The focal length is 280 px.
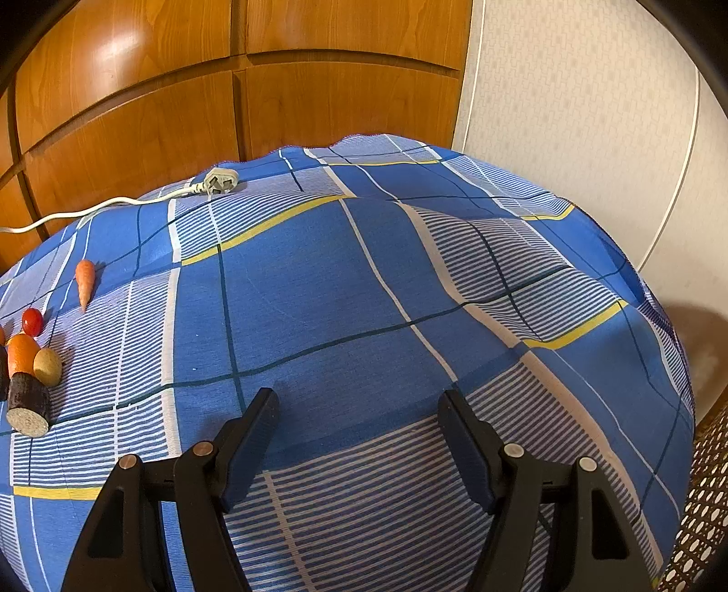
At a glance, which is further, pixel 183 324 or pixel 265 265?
pixel 265 265

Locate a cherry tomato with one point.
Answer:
[32,319]

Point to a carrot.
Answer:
[85, 280]

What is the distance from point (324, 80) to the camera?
29.9 centimetres

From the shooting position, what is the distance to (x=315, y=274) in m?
0.17

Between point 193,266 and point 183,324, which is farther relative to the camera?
point 193,266

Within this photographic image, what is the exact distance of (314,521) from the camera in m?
0.08

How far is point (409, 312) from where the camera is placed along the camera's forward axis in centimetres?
15.9

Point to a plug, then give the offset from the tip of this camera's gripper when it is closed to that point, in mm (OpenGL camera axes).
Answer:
(220, 180), offset (-143, 178, -111)

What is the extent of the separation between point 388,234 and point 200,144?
12.84 inches

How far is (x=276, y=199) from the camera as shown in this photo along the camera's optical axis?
192 mm

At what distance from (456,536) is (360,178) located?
32.1cm

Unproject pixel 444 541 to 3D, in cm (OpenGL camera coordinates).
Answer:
(3.3, -8.6, -7.8)

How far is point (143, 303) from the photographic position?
15.2 cm

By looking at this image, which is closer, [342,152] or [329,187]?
[329,187]

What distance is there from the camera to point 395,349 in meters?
0.14

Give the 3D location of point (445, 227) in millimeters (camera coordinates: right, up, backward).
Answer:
(59, 61, -177)

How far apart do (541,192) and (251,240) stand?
1.265 feet

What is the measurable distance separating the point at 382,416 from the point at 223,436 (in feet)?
0.22

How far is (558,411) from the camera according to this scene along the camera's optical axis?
0.10 m
